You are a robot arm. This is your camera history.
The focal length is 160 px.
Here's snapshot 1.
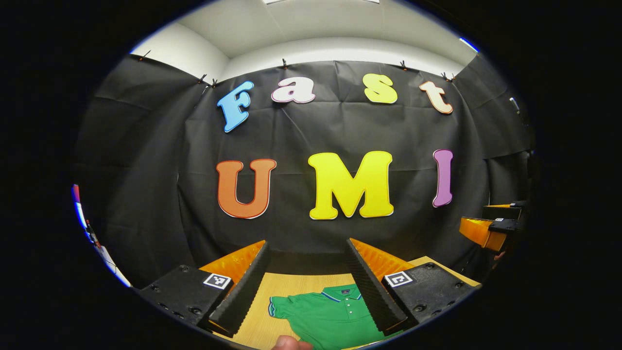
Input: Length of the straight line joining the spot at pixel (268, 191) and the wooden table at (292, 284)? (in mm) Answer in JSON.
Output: {"result_mm": 459}
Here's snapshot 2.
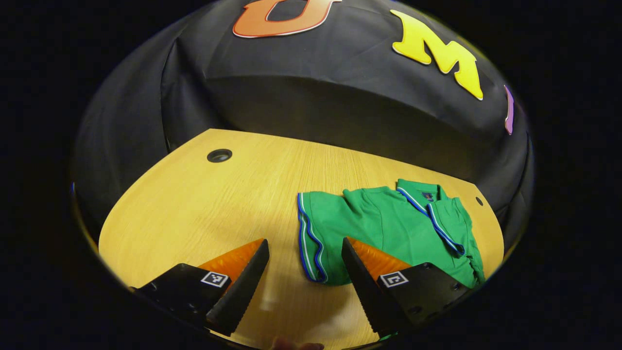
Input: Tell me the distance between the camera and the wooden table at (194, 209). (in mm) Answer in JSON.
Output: {"result_mm": 162}
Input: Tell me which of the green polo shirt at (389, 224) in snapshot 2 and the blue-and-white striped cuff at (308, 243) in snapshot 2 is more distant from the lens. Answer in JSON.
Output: {"result": "green polo shirt"}
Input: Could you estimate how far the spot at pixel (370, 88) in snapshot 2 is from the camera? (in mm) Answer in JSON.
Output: {"result_mm": 247}
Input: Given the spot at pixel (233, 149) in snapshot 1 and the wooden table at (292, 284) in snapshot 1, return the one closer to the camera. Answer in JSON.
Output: {"result": "wooden table at (292, 284) in snapshot 1"}
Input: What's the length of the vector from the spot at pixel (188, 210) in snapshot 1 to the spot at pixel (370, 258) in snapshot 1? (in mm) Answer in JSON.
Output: {"result_mm": 823}
